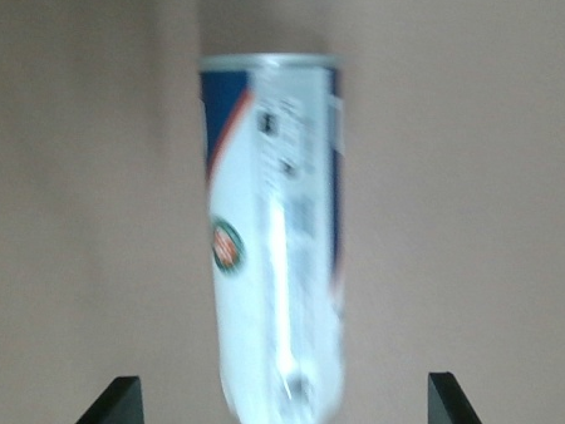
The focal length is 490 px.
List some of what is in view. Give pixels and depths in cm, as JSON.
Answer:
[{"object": "can", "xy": [275, 240], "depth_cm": 23.6}]

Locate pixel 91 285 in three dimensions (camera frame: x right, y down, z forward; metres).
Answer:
(-0.125, 0.048, 0.328)

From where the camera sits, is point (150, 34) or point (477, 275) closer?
point (150, 34)

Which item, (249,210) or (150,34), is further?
(150,34)

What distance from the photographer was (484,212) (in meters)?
0.313

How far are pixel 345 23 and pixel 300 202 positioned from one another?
12.1cm

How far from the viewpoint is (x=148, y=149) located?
304mm

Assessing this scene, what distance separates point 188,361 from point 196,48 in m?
0.207

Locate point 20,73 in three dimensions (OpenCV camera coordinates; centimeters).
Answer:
(-15.3, -8.2, 29.4)

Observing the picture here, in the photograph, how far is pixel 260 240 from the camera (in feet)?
0.777

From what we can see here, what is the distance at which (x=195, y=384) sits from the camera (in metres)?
0.346

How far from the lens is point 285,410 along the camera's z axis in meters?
0.266

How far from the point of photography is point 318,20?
0.283 metres

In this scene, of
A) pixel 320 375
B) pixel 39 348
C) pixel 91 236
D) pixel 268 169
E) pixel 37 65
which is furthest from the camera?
pixel 39 348

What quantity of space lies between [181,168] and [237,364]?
12.3 cm

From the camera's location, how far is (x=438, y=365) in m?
0.340

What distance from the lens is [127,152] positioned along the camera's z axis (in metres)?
0.305

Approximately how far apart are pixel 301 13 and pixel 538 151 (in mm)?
173
